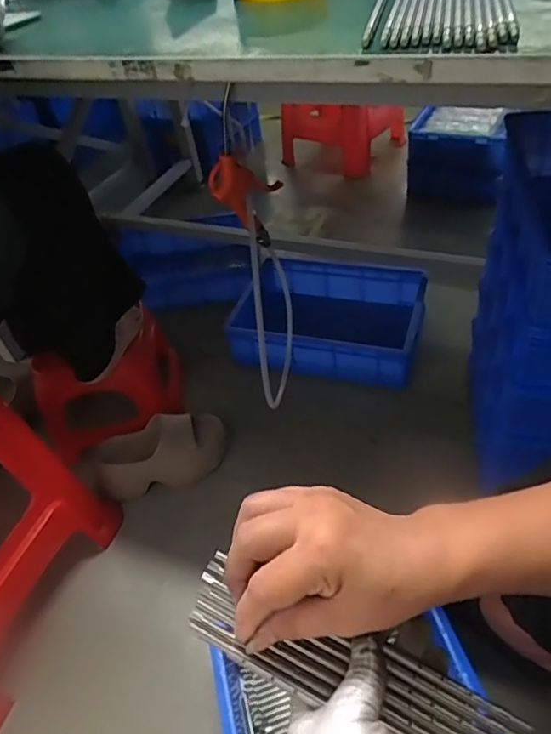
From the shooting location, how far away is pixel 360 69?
0.411 m

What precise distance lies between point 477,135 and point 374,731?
5.276 ft

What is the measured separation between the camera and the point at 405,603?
0.299 meters

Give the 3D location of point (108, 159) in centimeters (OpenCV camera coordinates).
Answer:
(-54.6, -67.9, 173.4)

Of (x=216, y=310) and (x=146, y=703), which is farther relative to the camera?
(x=216, y=310)

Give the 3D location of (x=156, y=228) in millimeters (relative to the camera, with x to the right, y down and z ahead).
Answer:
(-339, -394, 1514)

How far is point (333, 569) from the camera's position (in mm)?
290

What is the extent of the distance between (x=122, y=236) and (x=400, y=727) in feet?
4.665

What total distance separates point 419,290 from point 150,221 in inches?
30.42

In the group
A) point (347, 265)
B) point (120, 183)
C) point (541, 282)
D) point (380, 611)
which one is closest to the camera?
point (380, 611)

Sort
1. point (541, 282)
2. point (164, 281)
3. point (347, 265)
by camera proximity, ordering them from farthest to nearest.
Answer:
point (164, 281) > point (347, 265) > point (541, 282)

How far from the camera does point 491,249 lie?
0.904 m

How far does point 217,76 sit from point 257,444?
2.296ft

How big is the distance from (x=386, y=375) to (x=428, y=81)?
0.762 meters

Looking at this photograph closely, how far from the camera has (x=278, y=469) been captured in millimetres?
1009

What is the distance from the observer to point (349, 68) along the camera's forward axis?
0.413 meters

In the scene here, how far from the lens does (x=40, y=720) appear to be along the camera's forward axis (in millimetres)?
776

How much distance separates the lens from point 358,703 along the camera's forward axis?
0.973ft

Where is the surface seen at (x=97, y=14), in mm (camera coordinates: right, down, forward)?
(-302, -597, 886)

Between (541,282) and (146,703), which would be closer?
(541,282)

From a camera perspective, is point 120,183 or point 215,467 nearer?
point 215,467

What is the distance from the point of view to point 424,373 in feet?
3.951

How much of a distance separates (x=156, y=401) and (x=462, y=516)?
78.2cm
